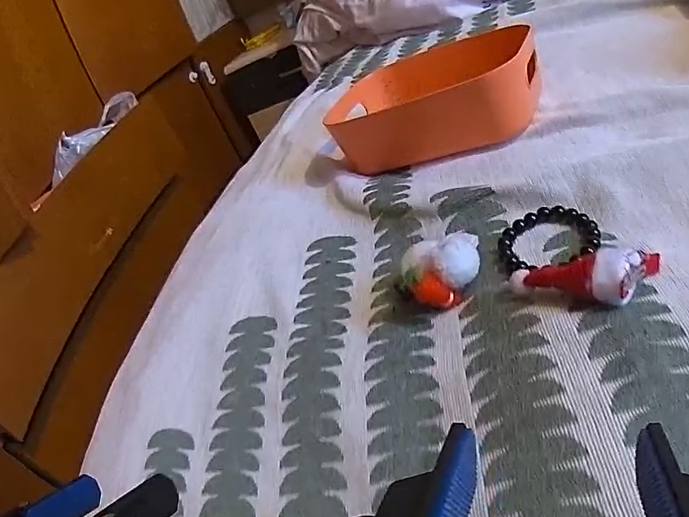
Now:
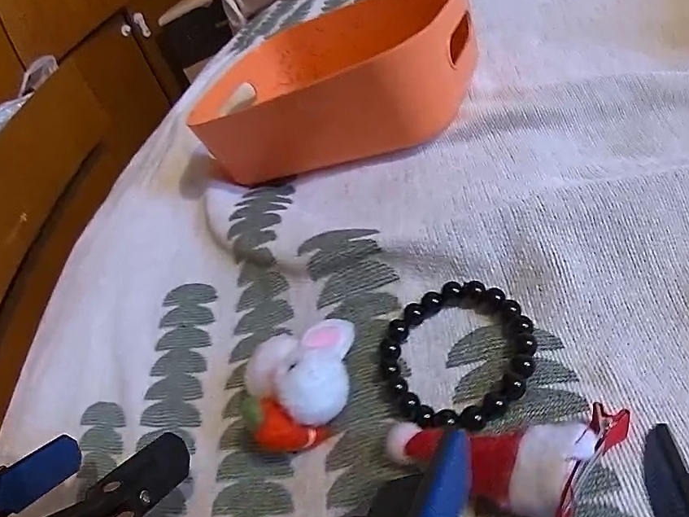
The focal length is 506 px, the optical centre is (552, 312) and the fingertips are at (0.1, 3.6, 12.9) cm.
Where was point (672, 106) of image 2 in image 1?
[679, 107]
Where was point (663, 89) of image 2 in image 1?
[673, 97]
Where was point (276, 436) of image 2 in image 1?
[429, 290]
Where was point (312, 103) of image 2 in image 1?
[424, 111]
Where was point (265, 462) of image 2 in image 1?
[411, 324]
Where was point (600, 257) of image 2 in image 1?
[636, 189]
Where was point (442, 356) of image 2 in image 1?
[540, 247]
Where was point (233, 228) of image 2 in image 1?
[368, 196]
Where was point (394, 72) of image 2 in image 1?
[494, 87]
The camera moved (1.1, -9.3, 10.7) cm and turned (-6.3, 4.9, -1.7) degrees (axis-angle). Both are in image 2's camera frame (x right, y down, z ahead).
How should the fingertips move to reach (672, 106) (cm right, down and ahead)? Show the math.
In image 1: (679, 107)
Lens distortion: too large to triangulate
Depth ≈ 27.1 cm
Right of the camera ≈ 7.0 cm
Down from the camera ≈ -12.0 cm
From the fingertips = (right, down, depth) - fingertips = (7.0, -12.0, 27.1) - (0.1, 3.6, 12.9) = (6.9, -15.6, 14.2) cm
Between the fingers? no
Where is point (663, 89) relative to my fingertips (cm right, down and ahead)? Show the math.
In image 1: (673, 97)
Lens distortion: too large to triangulate
Depth ≈ 27.8 cm
Right of the camera ≈ 6.7 cm
Down from the camera ≈ -13.4 cm
From the fingertips = (right, down, depth) - fingertips = (6.7, -13.4, 27.8) - (0.1, 3.6, 12.9) = (6.6, -17.0, 14.9) cm
Between the fingers? no
